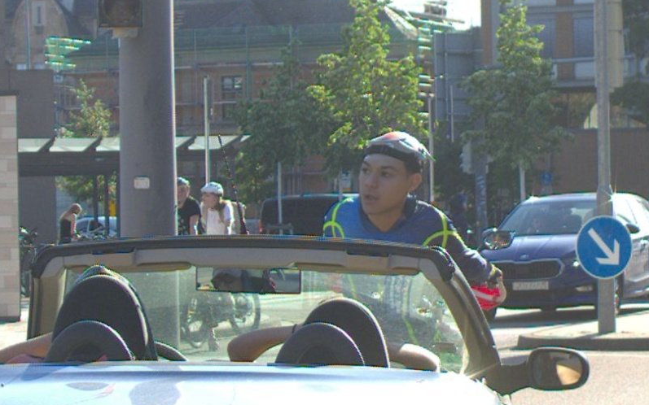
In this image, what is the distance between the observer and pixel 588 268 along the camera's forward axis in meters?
31.9

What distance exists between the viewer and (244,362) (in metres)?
7.25

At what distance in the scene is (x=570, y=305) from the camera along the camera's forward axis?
32106 mm

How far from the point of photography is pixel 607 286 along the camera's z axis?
32079 mm

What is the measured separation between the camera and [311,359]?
724 centimetres

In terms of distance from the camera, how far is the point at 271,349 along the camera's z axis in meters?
7.28
